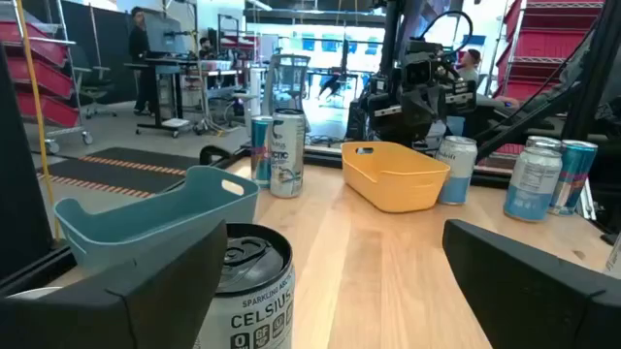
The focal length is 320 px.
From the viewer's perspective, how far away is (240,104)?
15.773ft

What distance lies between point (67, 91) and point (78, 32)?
812 mm

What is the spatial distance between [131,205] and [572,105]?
0.867 m

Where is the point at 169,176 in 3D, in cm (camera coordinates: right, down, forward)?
(-139.2, -0.7, 303.3)

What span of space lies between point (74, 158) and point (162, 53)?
1705 millimetres

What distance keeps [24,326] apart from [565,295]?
0.089m

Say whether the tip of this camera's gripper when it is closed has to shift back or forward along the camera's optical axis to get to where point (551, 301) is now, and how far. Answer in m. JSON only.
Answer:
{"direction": "back", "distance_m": 0.045}

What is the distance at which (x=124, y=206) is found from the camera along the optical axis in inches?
16.30

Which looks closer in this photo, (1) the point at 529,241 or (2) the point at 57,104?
(1) the point at 529,241

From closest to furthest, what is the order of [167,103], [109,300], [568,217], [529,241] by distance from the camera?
[109,300] → [529,241] → [568,217] → [167,103]

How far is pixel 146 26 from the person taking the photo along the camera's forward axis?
12.731ft

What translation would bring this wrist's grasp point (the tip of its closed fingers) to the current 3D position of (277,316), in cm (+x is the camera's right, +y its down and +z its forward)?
(-2.5, 3.9, 2.2)

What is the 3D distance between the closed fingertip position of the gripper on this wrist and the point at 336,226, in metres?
0.379

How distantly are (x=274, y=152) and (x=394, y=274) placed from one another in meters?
0.298

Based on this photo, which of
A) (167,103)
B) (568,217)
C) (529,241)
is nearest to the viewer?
(529,241)

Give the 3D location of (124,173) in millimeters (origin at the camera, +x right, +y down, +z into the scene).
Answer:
(-1864, -46, 3087)

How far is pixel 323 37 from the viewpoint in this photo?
4160 millimetres

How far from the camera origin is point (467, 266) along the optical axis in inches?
3.68

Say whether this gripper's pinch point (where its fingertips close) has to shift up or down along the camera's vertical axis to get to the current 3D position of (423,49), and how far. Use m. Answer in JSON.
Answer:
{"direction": "up", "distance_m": 0.254}

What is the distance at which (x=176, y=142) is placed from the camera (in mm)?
4138

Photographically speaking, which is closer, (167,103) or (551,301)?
(551,301)

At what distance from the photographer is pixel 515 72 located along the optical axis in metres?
2.437

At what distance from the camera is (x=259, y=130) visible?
58.5 cm

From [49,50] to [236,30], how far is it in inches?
87.45

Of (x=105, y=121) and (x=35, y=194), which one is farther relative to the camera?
(x=105, y=121)

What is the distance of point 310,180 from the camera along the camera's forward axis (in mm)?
661

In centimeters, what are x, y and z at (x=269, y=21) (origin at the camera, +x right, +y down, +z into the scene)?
(-61.4, -218.2, 437.5)
